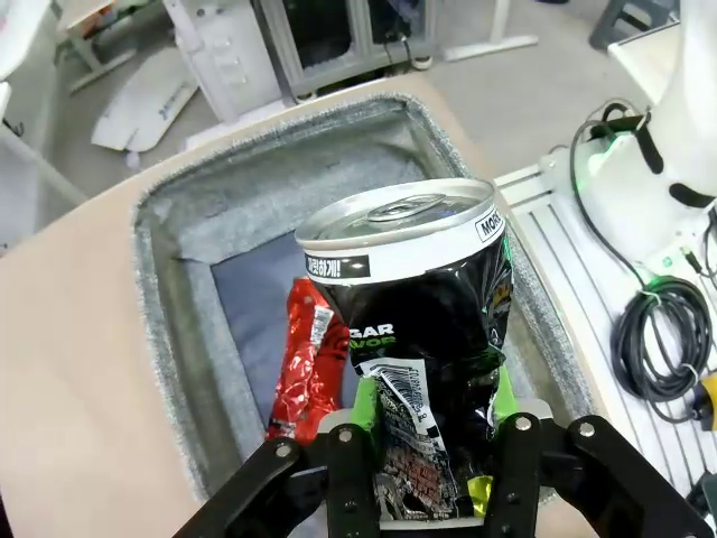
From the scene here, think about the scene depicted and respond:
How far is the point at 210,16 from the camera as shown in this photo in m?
1.05

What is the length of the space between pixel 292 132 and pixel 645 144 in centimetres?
34.0

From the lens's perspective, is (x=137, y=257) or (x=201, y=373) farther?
(x=201, y=373)

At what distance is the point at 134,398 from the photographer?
0.965ft

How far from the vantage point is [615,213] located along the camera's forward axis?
0.40m

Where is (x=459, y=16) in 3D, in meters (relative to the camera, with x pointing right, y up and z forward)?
(0.477, 1.217, 1.601)

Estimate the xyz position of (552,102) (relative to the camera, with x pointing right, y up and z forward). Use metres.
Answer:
(0.798, 0.708, 1.434)

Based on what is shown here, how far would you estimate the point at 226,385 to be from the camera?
0.28m

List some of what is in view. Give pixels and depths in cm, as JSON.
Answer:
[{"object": "crushed black can", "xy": [420, 336], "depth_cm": 10.8}]

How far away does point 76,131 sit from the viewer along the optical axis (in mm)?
1524

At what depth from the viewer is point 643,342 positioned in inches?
15.32

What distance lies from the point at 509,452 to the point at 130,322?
1.076ft

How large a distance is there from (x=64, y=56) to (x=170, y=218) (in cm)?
261.4

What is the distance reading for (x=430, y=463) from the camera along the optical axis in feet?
0.40

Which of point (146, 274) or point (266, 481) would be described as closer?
point (266, 481)

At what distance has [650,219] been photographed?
0.36 meters

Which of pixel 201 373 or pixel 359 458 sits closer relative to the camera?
pixel 359 458

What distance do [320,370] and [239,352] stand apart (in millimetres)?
77
